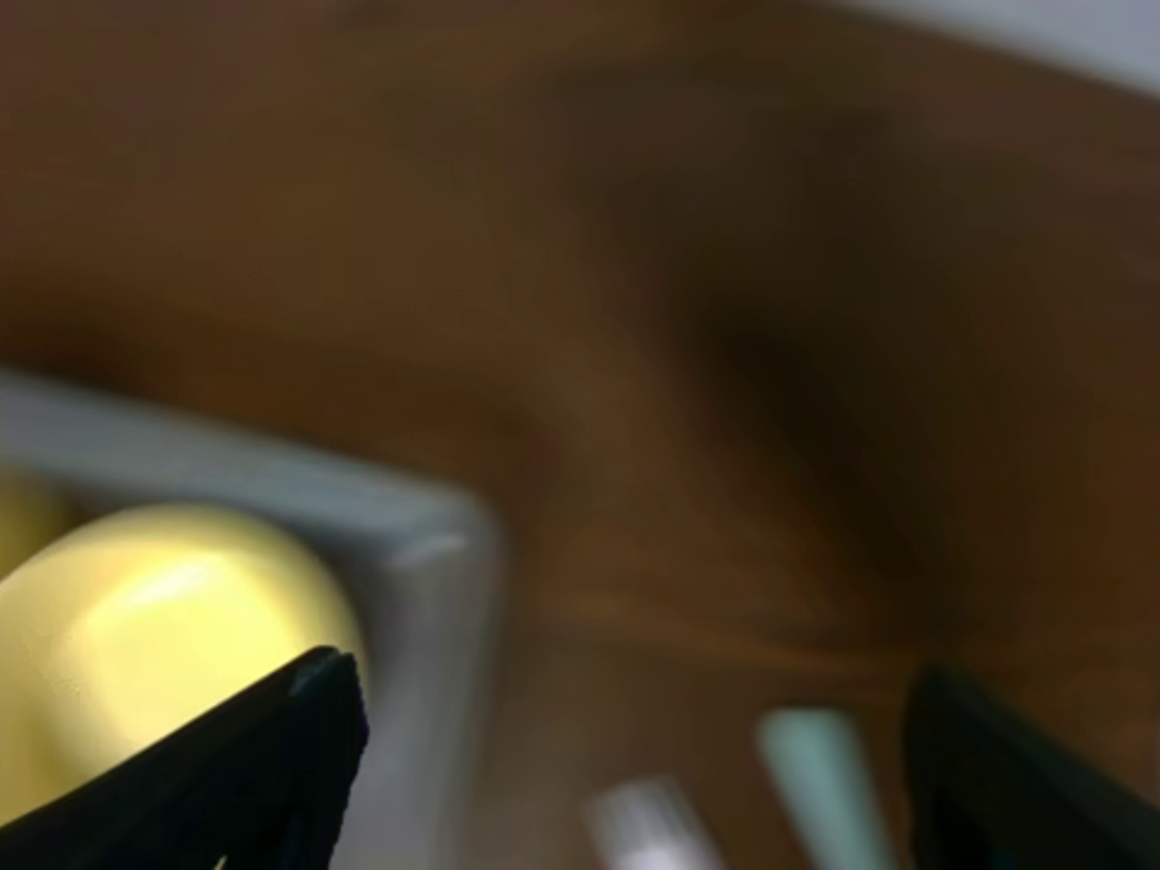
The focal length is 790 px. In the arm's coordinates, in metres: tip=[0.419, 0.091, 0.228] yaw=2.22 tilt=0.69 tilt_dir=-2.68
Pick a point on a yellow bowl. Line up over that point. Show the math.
Yellow bowl: at (175, 600)
Going straight down, the gripper lands at: (534, 658)
Offset right in the picture ≈ -0.128 m
Offset up in the picture ≈ 0.021 m
Picture right, in the arm's axes = (cos(yaw), sin(yaw)) = (cos(2.22), sin(2.22)) = (-0.605, 0.797)
Picture up, in the arm's axes = (-sin(yaw), cos(yaw)) = (-0.797, -0.605)
Move = offset right × picture right + offset up × picture up = -0.128 × (-0.605, 0.797) + 0.021 × (-0.797, -0.605) = (0.061, -0.115) m
Target = tip + move = (0.419, 0.091) + (0.061, -0.115) = (0.480, -0.024) m
Distance to move = √(0.061² + (-0.115)²) = 0.130 m
Lined up before moving (within 0.02 m)? 0.130 ≥ 0.02, so no
